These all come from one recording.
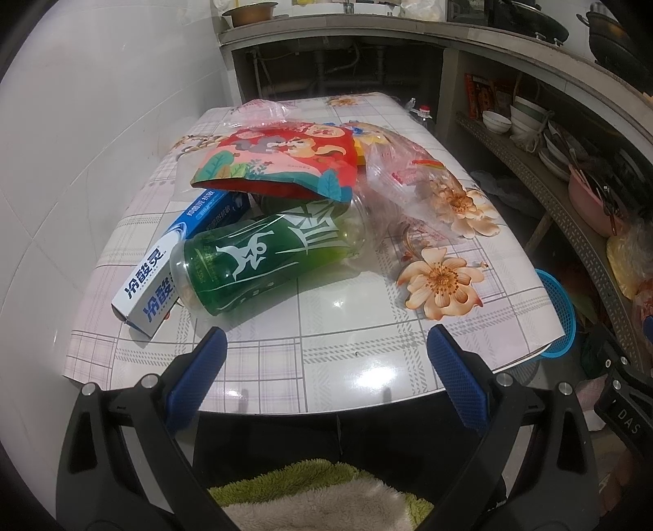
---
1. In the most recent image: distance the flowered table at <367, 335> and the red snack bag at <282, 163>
15.1 cm
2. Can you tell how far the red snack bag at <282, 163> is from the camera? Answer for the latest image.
18.1 cm
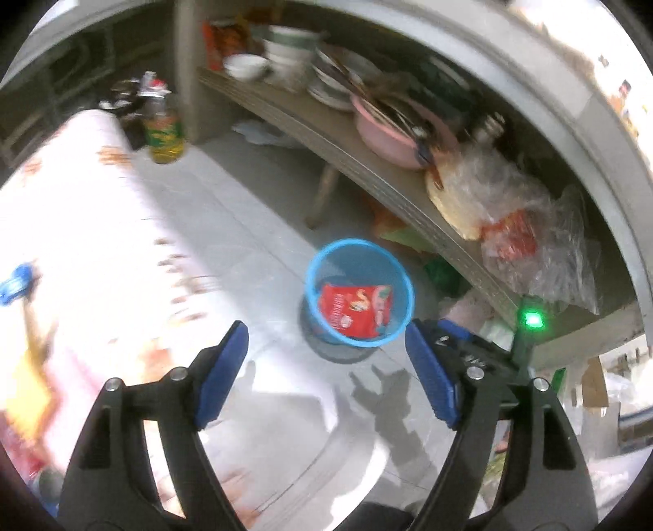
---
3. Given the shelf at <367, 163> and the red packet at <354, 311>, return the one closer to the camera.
the shelf
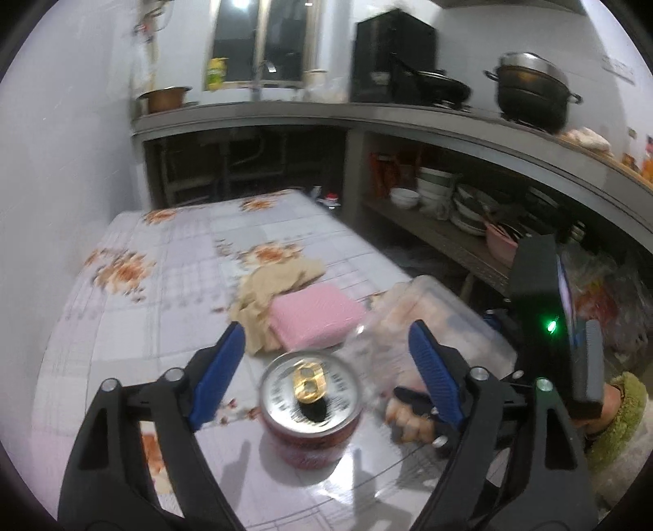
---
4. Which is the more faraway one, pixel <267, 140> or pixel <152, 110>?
pixel <267, 140>
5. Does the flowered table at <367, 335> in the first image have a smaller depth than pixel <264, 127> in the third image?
yes
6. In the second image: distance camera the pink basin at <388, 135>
45.1 cm
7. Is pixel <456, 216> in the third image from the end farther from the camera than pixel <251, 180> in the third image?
no
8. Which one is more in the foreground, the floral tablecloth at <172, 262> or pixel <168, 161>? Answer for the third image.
the floral tablecloth at <172, 262>
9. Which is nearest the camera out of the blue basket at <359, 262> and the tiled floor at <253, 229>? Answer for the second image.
the blue basket
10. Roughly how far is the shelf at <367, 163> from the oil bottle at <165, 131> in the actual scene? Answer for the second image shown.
76.4 cm
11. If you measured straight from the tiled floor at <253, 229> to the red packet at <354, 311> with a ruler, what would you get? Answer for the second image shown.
41.4 cm
